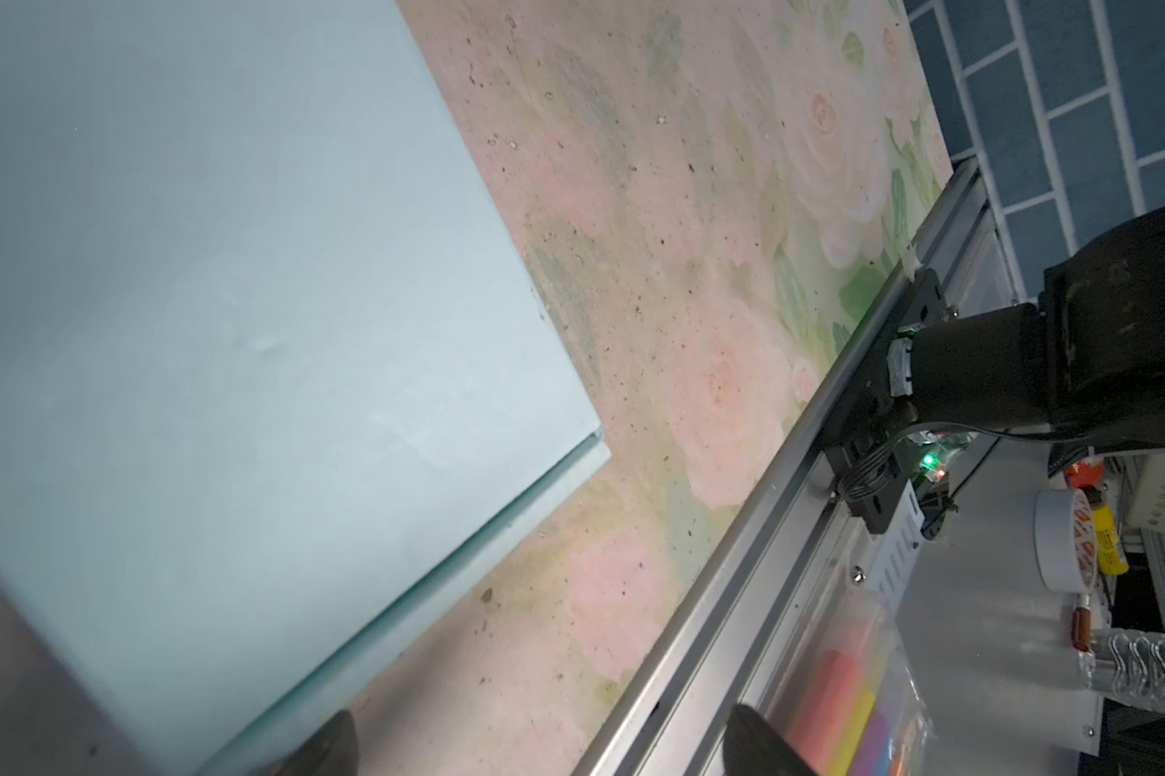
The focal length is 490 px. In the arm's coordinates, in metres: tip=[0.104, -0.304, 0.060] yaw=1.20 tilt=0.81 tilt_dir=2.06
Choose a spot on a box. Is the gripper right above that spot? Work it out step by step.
Box: pixel (199, 335)
Where the gripper would land: (426, 663)
Gap right in the image: about -0.057 m
Gap up in the image: about 0.067 m
Image right, in the arm's axes = (cos(yaw), sin(yaw)) = (cos(1.20), sin(1.20)) = (0.362, 0.932)
Image up, in the arm's axes = (-sin(yaw), cos(yaw)) = (-0.932, 0.362)
Move = gap right * image right + gap up * image up = -0.057 * (0.362, 0.932) + 0.067 * (-0.932, 0.362) = (-0.083, -0.029) m
New position = tip + move = (0.104, -0.304) + (-0.083, -0.029) = (0.021, -0.333) m
Distance to move = sqrt((-0.083)^2 + (-0.029)^2) = 0.088 m
Lined up (within 0.02 m)? 0.088 >= 0.02, so no
